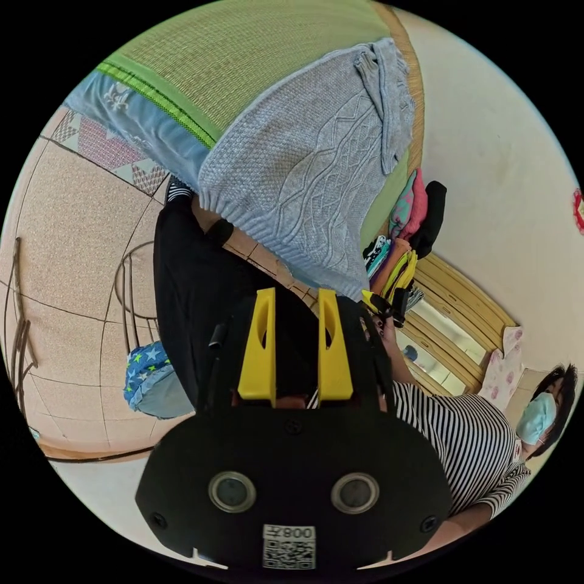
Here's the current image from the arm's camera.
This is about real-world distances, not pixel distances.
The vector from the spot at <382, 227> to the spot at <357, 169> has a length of 53.0 cm.
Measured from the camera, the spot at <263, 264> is 103.2 cm away.
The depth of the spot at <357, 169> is 33.6 cm.
